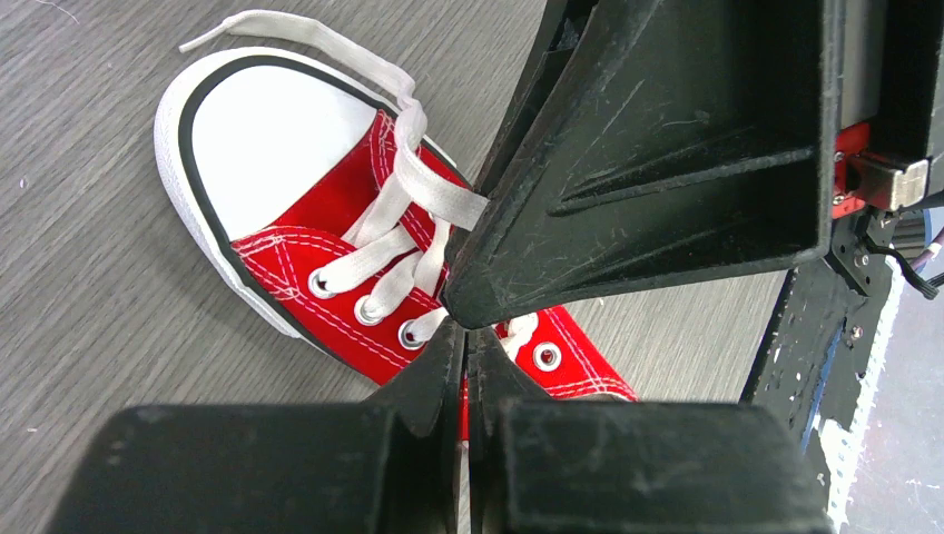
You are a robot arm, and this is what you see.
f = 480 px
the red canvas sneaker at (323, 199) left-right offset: 44 millimetres left.
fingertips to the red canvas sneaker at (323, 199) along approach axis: 33 millimetres.
